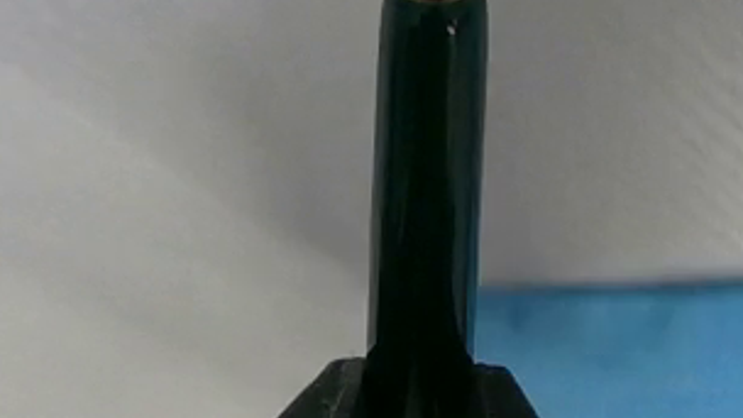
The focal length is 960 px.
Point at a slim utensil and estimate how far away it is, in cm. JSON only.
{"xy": [426, 160], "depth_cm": 10.6}
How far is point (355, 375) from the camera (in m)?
0.133
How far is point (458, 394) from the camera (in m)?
0.135
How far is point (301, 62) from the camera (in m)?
0.143
